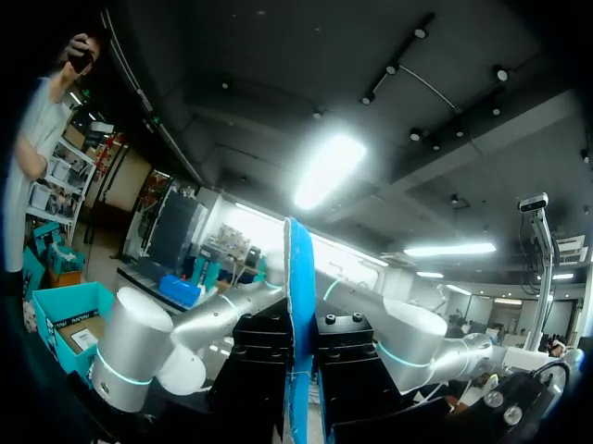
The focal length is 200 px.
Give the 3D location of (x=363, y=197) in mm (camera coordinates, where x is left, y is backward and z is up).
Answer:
(-1129, -3641, 625)

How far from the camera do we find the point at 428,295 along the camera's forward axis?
632.7cm

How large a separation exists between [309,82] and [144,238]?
4063 millimetres

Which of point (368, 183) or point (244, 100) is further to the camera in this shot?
point (368, 183)

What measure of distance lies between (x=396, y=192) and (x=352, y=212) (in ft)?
5.366

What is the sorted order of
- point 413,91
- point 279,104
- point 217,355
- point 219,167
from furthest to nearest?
point 219,167
point 279,104
point 217,355
point 413,91

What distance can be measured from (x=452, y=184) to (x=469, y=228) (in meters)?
1.306

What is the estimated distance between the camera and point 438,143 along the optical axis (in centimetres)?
175.5

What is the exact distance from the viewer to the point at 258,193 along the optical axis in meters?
6.255

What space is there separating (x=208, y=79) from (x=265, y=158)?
2.339m

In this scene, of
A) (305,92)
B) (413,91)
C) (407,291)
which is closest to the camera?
(413,91)

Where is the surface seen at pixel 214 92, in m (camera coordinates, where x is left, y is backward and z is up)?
(1.481, -2.346, 2.235)

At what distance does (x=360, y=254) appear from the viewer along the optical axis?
6512 mm

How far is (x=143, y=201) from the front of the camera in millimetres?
3042

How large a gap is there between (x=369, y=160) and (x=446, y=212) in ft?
6.591

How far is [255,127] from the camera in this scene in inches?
109.04

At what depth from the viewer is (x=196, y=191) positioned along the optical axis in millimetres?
6160

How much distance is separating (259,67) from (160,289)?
8.716 ft

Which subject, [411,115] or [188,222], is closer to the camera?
[188,222]

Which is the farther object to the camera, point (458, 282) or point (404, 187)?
point (458, 282)

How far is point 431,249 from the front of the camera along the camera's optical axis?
11.257 feet

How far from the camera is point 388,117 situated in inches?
77.48

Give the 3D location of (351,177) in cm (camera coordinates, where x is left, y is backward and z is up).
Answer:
(-84.9, -343.4, 96.7)
